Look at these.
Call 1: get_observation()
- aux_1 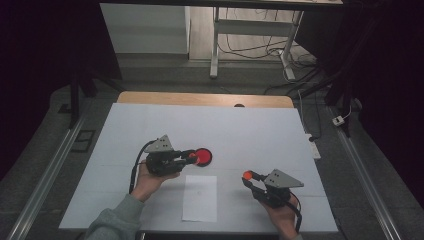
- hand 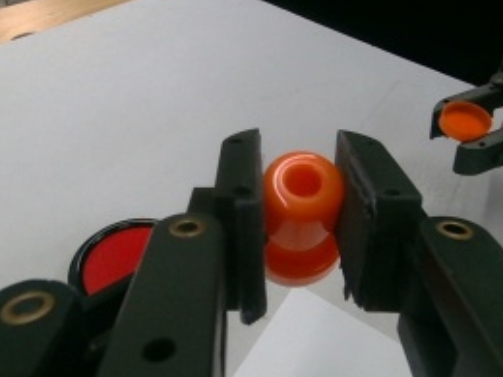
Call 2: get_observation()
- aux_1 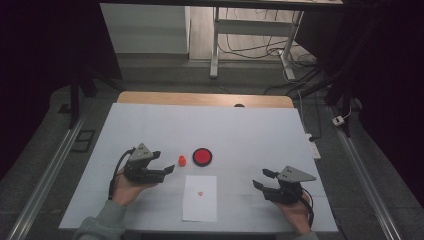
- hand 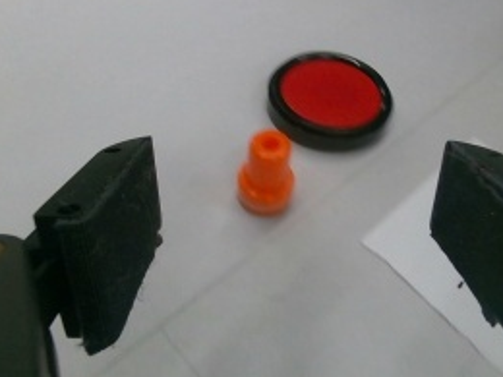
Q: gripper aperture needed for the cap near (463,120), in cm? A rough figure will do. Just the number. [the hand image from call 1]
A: 3
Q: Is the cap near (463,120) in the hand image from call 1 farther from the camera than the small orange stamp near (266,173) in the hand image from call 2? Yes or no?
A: yes
